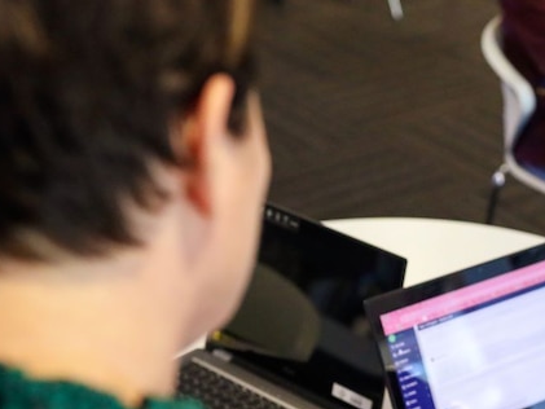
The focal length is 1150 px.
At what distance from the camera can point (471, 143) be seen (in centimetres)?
377

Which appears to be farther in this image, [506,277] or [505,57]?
[505,57]

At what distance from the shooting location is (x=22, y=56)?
1.59ft

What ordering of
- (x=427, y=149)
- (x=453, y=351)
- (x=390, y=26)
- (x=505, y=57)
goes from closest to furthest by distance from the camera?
1. (x=453, y=351)
2. (x=505, y=57)
3. (x=427, y=149)
4. (x=390, y=26)

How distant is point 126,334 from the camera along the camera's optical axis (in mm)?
545

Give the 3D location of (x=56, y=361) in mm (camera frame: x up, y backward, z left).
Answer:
(-71, -524, 97)

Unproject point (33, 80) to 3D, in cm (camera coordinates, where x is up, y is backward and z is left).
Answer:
(5, -49, 10)

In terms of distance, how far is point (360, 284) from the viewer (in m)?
1.47

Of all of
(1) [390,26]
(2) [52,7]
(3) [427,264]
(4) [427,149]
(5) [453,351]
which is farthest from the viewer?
(1) [390,26]

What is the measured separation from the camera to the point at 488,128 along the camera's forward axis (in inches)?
152

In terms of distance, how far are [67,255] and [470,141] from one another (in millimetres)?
3343

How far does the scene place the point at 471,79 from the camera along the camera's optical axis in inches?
167

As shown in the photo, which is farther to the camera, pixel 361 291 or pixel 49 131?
pixel 361 291

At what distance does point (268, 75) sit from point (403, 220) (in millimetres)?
2442

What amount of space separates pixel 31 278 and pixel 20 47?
0.11 metres

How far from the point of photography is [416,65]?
14.4 ft

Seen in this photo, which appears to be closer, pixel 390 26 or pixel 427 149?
pixel 427 149

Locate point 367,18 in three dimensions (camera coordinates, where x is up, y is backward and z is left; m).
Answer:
(0.78, -4.89, -0.40)

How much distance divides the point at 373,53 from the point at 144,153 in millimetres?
4074

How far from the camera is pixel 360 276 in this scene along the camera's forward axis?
1.47 m

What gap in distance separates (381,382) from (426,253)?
0.46m

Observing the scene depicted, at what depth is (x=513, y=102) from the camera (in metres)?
2.58

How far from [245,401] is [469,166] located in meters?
2.26
